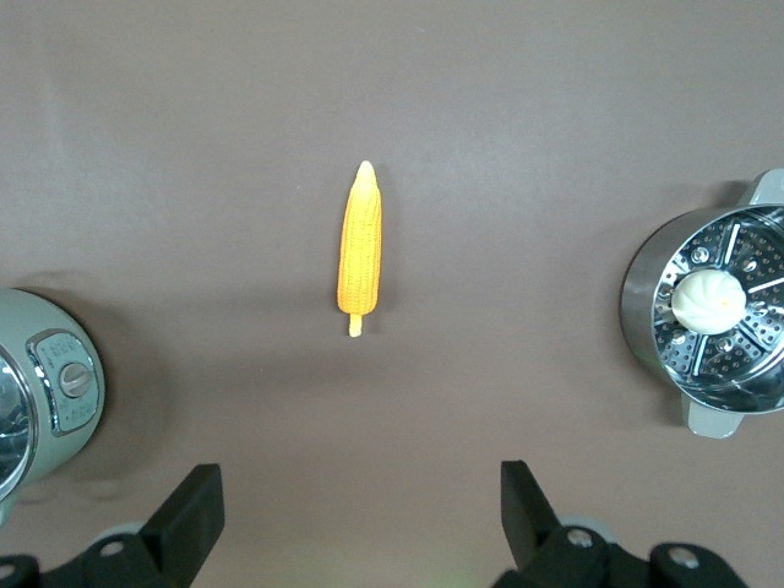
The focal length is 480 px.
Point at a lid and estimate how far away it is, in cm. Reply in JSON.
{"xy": [15, 407], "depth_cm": 50.2}
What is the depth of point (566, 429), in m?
0.62
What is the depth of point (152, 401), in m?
0.63
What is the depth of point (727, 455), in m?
0.62
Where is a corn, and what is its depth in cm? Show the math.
Location: (360, 244)
Edge pixels: (353, 336), (369, 161)
Apparent size = sqrt((369 - 353)^2 + (336 - 161)^2) = 176 px
Real size ≈ 21.0 cm
Distance = focal length * real size / apparent size = 480 * 21.0 / 176 = 57.3 cm
